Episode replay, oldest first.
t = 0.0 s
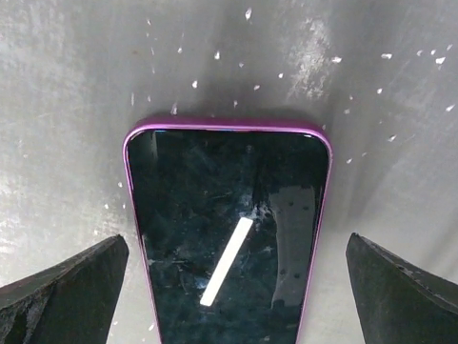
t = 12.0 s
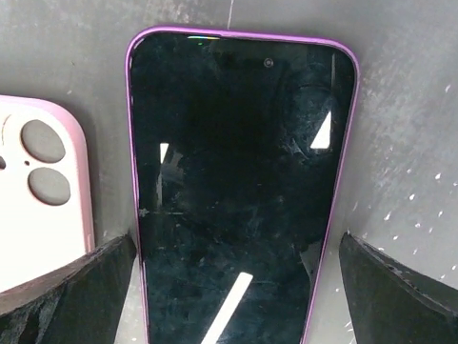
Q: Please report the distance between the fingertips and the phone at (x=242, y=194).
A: 2.6cm
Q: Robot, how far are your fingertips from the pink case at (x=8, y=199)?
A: 8.9cm
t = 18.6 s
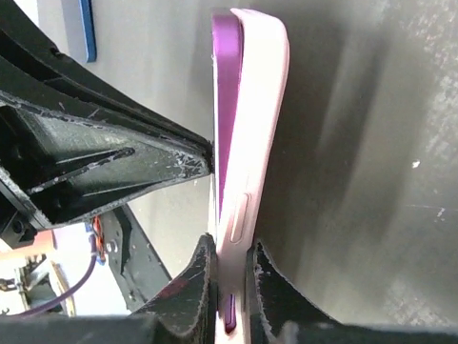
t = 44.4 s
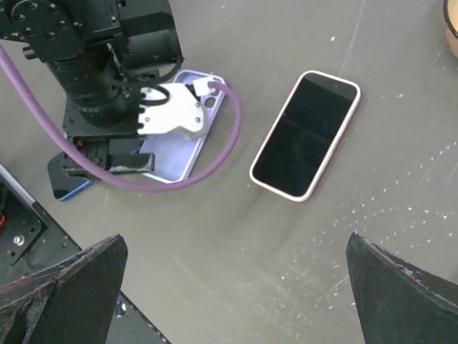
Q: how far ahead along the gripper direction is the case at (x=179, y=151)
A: 26.3cm
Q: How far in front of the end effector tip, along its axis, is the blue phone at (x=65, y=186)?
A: 25.2cm
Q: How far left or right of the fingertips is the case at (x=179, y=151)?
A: 7.9cm left
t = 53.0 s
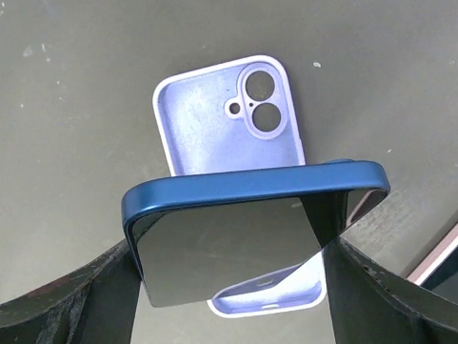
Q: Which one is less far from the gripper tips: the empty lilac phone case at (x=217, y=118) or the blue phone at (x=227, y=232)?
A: The blue phone
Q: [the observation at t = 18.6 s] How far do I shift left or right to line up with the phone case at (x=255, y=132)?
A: 0.7cm right
